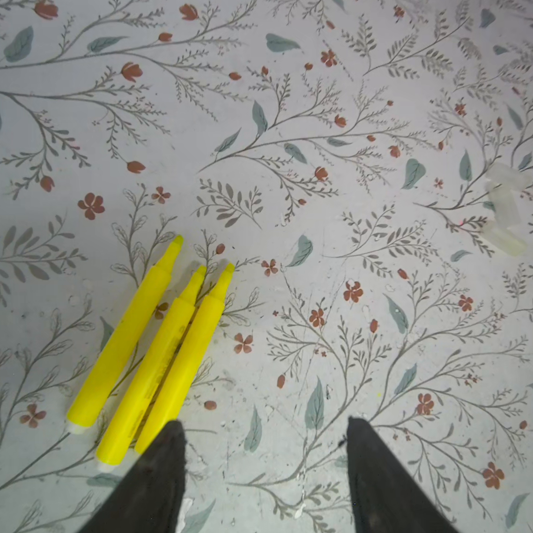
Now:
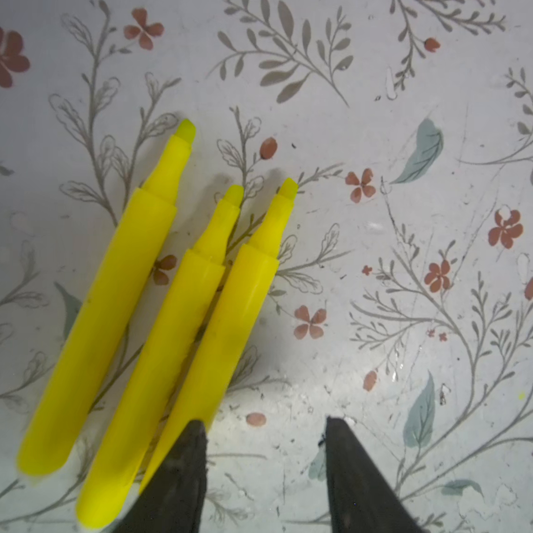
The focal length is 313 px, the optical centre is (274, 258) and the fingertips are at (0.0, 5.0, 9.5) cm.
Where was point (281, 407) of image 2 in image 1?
[226, 397]
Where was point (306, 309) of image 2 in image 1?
[241, 335]
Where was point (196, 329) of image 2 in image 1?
[176, 346]
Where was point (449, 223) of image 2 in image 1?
[320, 288]
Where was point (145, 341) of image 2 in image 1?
[146, 353]
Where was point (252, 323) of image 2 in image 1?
[209, 343]
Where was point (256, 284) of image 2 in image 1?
[211, 318]
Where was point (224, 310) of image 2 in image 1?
[192, 334]
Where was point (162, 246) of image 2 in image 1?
[161, 297]
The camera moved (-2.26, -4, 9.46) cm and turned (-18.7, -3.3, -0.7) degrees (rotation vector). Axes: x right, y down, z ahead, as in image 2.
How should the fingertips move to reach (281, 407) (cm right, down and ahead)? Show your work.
Same point in image 1: (226, 397)
Lens distortion: small
Without the rotation = (226, 397) rotated by (18.7, 3.3, 0.7) degrees = (247, 286)
Disparity in y = 286 - 407 = -121 px
Pixels from centre = 286 - 258 = 28 px
Depth = (focal length * move down - pixels from centre * move ahead) / disparity = (313 * (-4) - 28 * 9.46) / (-121) = (-1252 - 264.88) / (-121) = -1516.88 / (-121) = 12.5 cm
Right of the camera: about 0.3 cm
Down from the camera: about 5.6 cm
From the fingertips = (right, down, depth) - fingertips = (0.3, 5.6, 12.5) - (0.0, 5.0, 9.5) = (0.3, 0.6, 3.0) cm
Between the fingers? no
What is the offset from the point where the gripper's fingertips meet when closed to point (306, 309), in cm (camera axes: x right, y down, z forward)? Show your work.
Same point in image 1: (241, 335)
Lens distortion: small, but non-square pixels can throw off triangulation
Depth by eye: about 11.8 cm
Right of the camera = (x - centre x) * depth / focal length = (306 - 274) * 11.8 / 313 = 1.2 cm
Down from the camera = (y - centre y) * depth / focal length = (309 - 258) * 11.8 / 313 = 1.9 cm
From the fingertips = (right, down, depth) - fingertips = (1.2, 1.9, 11.8) - (0.0, 5.0, 9.5) = (1.2, -3.1, 2.3) cm
Between the fingers? no
